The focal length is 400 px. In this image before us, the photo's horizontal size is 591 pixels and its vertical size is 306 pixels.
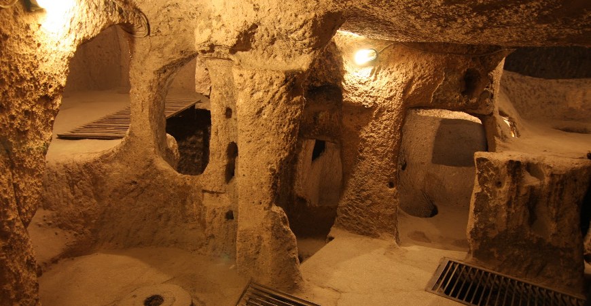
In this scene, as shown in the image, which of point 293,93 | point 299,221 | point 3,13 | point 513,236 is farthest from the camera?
point 299,221

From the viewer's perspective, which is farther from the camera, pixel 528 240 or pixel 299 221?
pixel 299 221

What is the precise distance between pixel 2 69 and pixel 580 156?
5.04 metres

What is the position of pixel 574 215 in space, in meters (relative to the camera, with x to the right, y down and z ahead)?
(2.59, 0.58, 3.74)

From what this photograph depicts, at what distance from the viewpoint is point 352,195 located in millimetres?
5004

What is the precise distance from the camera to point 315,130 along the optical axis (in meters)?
5.36

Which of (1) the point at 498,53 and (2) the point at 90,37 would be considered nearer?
(2) the point at 90,37

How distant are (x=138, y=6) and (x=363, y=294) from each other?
3574 millimetres

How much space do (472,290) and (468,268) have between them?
235mm

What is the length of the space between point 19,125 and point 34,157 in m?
0.27

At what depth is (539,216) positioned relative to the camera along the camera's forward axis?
3887 millimetres

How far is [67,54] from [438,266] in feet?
12.8

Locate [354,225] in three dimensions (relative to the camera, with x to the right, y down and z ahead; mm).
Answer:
(731, 900, 5008)

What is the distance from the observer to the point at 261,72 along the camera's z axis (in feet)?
10.9

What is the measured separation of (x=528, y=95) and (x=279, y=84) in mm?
5282

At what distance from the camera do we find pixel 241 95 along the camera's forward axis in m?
3.39

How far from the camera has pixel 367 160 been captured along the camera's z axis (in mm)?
4832

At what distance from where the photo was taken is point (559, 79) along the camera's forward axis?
22.3 feet

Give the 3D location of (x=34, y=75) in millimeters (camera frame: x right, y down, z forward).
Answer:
(-1726, -510, 2662)

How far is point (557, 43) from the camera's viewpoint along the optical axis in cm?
323

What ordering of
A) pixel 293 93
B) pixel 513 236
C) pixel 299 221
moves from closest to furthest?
pixel 293 93 → pixel 513 236 → pixel 299 221

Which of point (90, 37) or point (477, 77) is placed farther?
point (477, 77)

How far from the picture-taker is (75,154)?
462 cm
